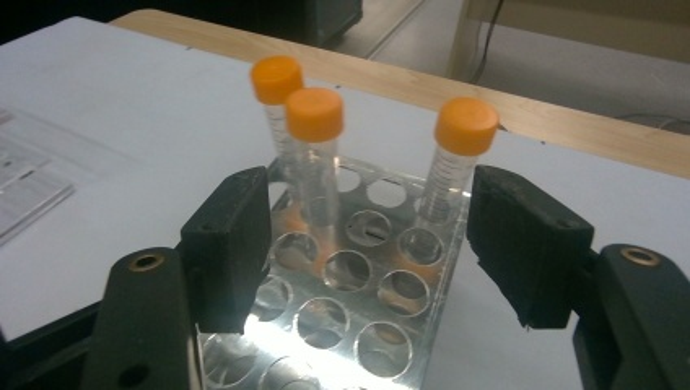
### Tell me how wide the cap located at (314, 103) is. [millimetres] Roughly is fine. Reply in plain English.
Best guess: 19 mm.

